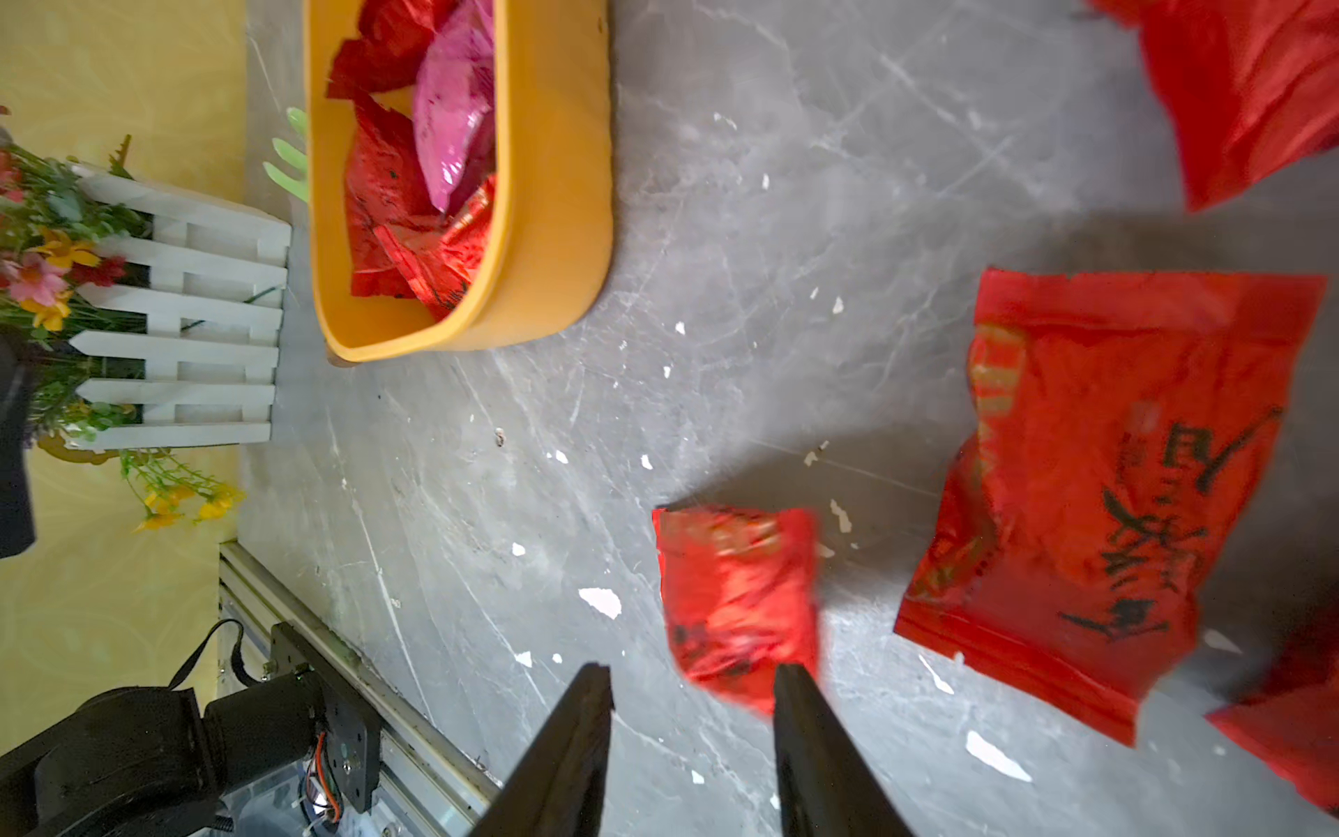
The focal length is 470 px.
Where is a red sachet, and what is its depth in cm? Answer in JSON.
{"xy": [1127, 373], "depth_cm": 10.0}
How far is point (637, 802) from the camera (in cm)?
21.4
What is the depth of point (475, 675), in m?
0.29
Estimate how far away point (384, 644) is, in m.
0.35
